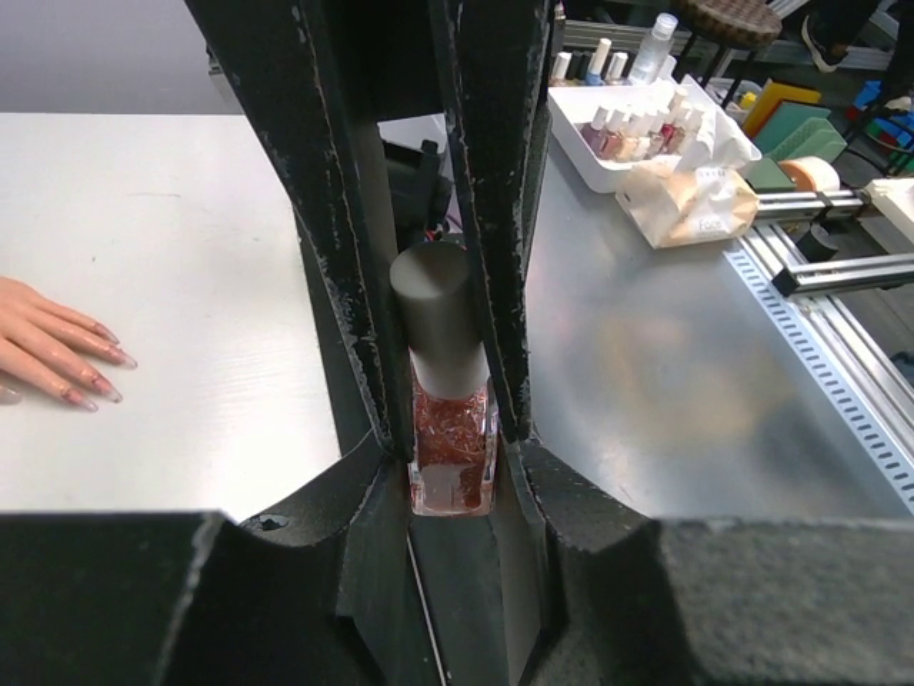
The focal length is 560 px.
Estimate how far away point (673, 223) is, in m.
0.637
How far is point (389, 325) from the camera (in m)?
0.099
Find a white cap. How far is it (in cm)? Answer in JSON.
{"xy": [430, 275], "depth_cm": 9.9}
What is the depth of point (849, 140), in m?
2.635
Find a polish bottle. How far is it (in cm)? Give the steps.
Location: (591, 132)
Edges: (591, 147), (597, 109)
Size in the image = sqrt((597 - 591)^2 + (147 - 109)^2) = 38 px
Physical size ≈ 4.6 cm
Depth = focal length * physical size / size in the image = 560 * 4.6 / 38 = 67.8 cm
